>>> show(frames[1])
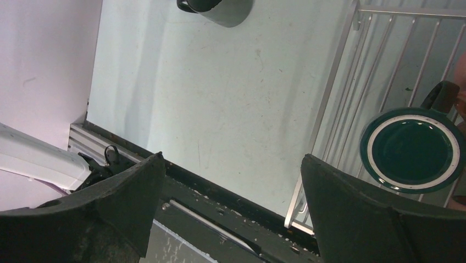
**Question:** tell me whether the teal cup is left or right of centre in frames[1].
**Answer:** right

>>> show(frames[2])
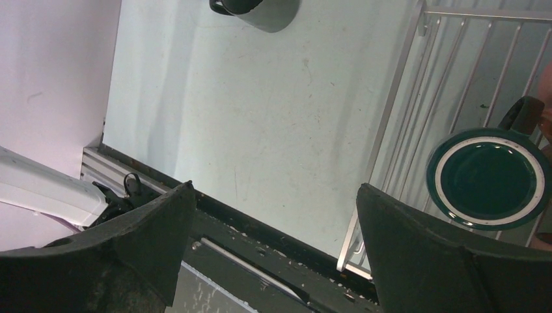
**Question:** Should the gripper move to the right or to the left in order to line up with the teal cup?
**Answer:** right

